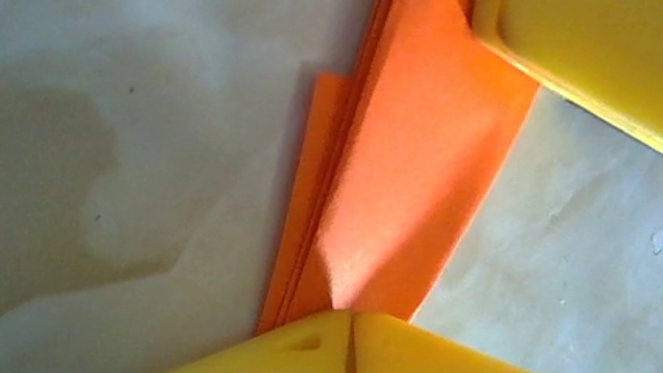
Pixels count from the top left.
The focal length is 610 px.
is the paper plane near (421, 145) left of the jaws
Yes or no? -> no
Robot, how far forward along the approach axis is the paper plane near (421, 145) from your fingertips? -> 1.3 cm
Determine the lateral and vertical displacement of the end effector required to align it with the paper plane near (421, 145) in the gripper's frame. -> right 1.0 cm, then up 2.7 cm
